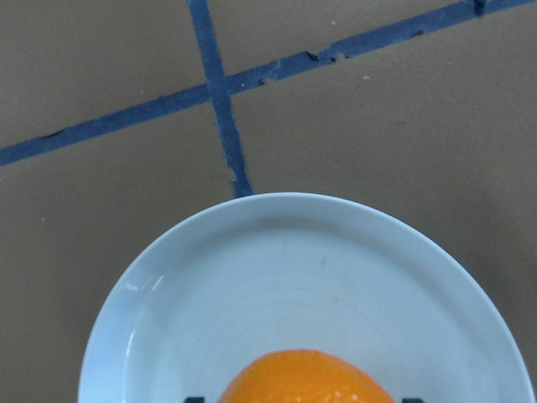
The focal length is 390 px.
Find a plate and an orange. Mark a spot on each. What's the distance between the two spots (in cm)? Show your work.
Plate: pixel (263, 273), depth ≈ 18.1 cm
Orange: pixel (291, 375), depth ≈ 13.8 cm
Difference in the image plane ≈ 3.0 cm
Depth difference = 18.1 − 13.8 = 4.3 cm
Straight-line distance = √(difference in the image plane² + depth difference²) = √(3.0² + 4.3²) = 5.2 cm
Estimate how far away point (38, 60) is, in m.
0.217
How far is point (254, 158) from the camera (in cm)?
19.0
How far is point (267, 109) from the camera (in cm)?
19.0
